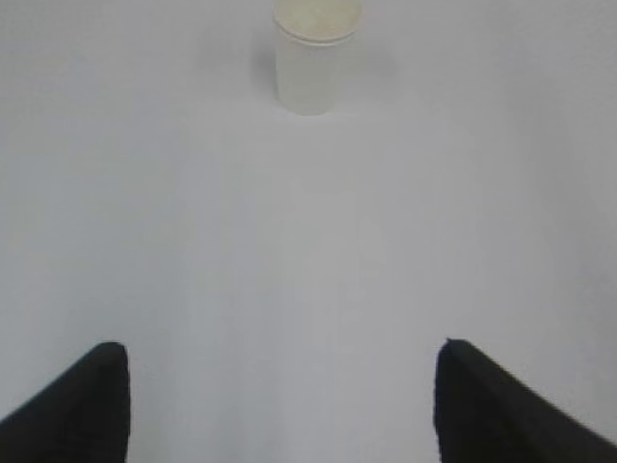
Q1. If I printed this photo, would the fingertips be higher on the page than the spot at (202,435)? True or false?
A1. True.

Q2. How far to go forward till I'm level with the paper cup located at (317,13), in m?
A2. About 0.409 m, forward only.

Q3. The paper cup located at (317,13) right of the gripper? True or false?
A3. True

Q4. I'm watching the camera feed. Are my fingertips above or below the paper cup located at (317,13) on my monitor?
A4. The fingertips appear below the paper cup located at (317,13) in the image.

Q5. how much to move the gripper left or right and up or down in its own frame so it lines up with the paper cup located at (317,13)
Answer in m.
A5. Move 0.032 m to the right and 0.068 m up.

